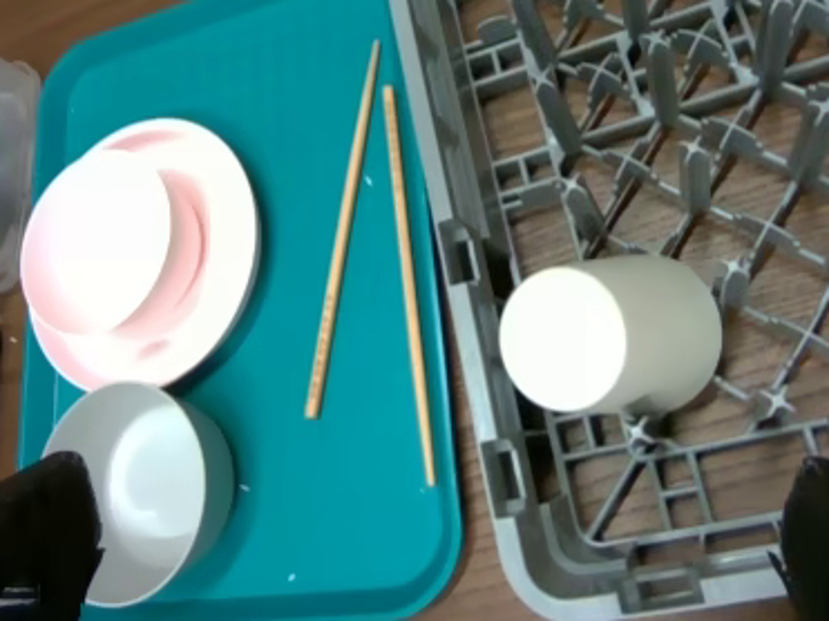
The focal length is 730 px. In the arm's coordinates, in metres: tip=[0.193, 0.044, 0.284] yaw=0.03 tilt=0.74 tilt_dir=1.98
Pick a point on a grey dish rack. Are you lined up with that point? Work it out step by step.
Grey dish rack: pixel (767, 39)
Going straight down, the gripper lands at: (621, 437)
Gap right in the image ≈ 0.077 m
Gap up in the image ≈ 0.176 m
Image right, in the arm's axes = (cos(yaw), sin(yaw)) = (cos(0.03), sin(0.03)) = (1.000, 0.030)
Image up, in the arm's axes = (-sin(yaw), cos(yaw)) = (-0.030, 1.000)
Move = gap right × image right + gap up × image up = 0.077 × (1.000, 0.030) + 0.176 × (-0.030, 1.000) = (0.072, 0.178) m
New position = tip + move = (0.193, 0.044) + (0.072, 0.178) = (0.265, 0.222) m
Length of the move = √(0.072² + 0.178²) = 0.192 m
Lined up (within 0.02 m)? 0.192 ≥ 0.02, so no
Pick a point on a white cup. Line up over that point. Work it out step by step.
White cup: pixel (608, 320)
Going straight down, the gripper lands at: (621, 437)
Gap right in the image ≈ 0.006 m
Gap up in the image ≈ 0.045 m
Image right, in the arm's axes = (cos(yaw), sin(yaw)) = (cos(0.03), sin(0.03)) = (1.000, 0.030)
Image up, in the arm's axes = (-sin(yaw), cos(yaw)) = (-0.030, 1.000)
Move = gap right × image right + gap up × image up = 0.006 × (1.000, 0.030) + 0.045 × (-0.030, 1.000) = (0.005, 0.045) m
New position = tip + move = (0.193, 0.044) + (0.005, 0.045) = (0.198, 0.089) m
Length of the move = √(0.005² + 0.045²) = 0.045 m
Already lined up (within 0.02 m)? 0.045 ≥ 0.02, so no
